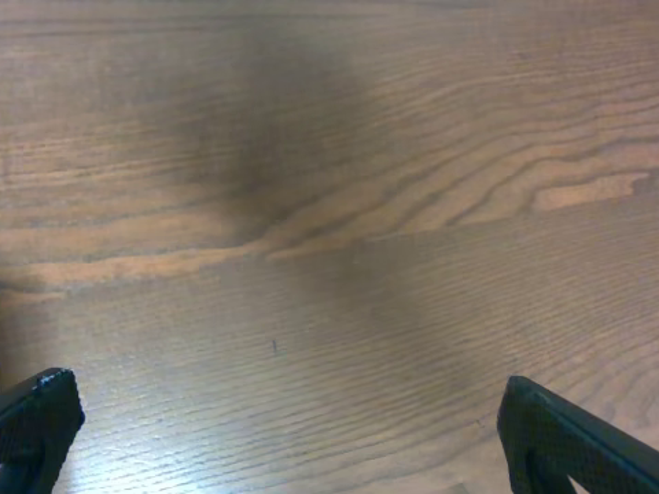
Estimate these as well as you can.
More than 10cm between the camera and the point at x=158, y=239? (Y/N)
Y

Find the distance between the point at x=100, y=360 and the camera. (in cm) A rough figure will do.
Approx. 28cm

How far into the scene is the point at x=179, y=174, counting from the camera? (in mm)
Approx. 315mm

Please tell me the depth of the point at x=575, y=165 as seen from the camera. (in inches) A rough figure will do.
Approx. 16in

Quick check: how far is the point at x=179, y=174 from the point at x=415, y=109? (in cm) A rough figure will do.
Approx. 20cm

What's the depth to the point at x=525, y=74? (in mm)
Approx. 411mm

